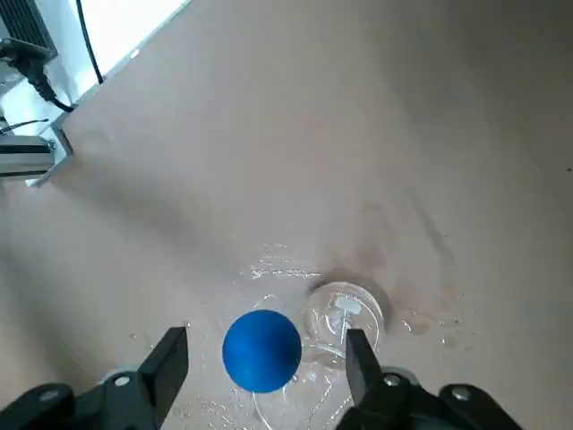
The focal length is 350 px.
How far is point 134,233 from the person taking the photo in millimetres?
403

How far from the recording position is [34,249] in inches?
17.97

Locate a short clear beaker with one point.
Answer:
[343,313]

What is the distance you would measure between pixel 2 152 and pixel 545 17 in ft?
1.653

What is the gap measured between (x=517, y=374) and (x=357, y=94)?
28.8cm

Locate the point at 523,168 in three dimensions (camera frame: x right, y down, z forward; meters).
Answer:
(0.190, -0.039, 0.278)

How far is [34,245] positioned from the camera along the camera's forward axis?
45.5 centimetres

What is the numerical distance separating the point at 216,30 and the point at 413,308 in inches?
12.78

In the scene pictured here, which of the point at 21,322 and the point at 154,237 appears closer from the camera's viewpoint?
the point at 154,237

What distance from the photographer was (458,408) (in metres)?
0.089

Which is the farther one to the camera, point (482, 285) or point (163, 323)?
point (163, 323)

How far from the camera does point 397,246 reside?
31.9cm

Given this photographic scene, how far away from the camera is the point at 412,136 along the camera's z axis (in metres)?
0.298

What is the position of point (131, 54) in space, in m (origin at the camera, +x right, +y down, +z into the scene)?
(-0.165, -0.171, 0.362)

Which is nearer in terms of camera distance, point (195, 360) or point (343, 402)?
point (343, 402)

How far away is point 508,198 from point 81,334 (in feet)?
1.713

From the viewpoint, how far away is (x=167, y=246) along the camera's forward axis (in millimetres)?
393

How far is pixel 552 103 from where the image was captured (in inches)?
10.40
